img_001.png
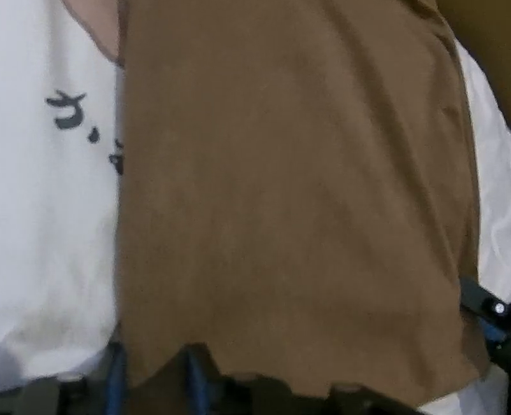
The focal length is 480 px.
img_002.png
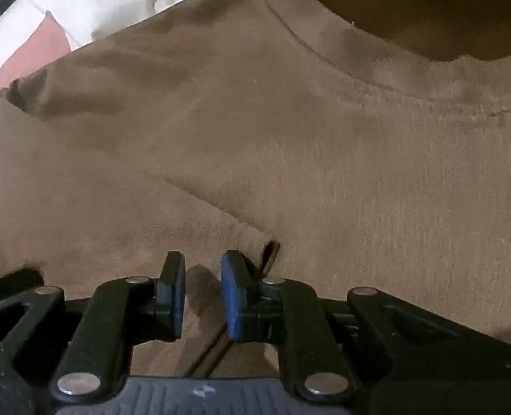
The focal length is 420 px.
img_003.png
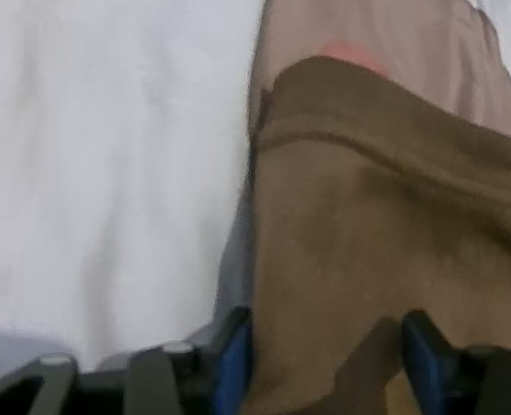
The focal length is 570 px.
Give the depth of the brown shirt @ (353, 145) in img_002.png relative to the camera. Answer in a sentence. Judging by eye, the brown shirt @ (353, 145) in img_002.png is 15.4 cm from the camera.
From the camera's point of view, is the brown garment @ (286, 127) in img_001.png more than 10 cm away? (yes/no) yes
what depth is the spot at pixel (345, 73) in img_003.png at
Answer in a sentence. Along the camera's viewing axis, the spot at pixel (345, 73) in img_003.png is 16.1 cm out.
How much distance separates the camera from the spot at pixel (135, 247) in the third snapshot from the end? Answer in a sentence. Relative to the camera, the spot at pixel (135, 247) in the third snapshot from the end sits at a depth of 17.2 cm.
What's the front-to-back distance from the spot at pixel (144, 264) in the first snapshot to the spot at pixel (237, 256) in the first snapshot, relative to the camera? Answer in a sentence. The difference in camera distance, the spot at pixel (237, 256) in the first snapshot minus the spot at pixel (144, 264) in the first snapshot, is 3.3 cm.
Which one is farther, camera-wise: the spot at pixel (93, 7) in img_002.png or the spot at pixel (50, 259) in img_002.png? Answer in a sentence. Of the spot at pixel (93, 7) in img_002.png and the spot at pixel (50, 259) in img_002.png, the one sitting further away is the spot at pixel (93, 7) in img_002.png.
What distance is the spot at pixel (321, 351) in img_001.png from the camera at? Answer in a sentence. The range from the camera to the spot at pixel (321, 351) in img_001.png is 23.1 cm.
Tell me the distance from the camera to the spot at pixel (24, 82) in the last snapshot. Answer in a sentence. The spot at pixel (24, 82) in the last snapshot is at a depth of 14.1 cm.
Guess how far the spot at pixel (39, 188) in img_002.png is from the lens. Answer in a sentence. The image puts the spot at pixel (39, 188) in img_002.png at a depth of 21.4 cm.
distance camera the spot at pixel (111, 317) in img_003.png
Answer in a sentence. The distance between the camera and the spot at pixel (111, 317) in img_003.png comes out to 14.5 cm.
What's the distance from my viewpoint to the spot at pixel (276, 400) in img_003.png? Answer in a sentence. The spot at pixel (276, 400) in img_003.png appears at a camera distance of 13.7 cm.
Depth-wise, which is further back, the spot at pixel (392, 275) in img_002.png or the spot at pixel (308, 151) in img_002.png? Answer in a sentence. Measured from the camera, the farther of the spot at pixel (392, 275) in img_002.png and the spot at pixel (308, 151) in img_002.png is the spot at pixel (308, 151) in img_002.png.
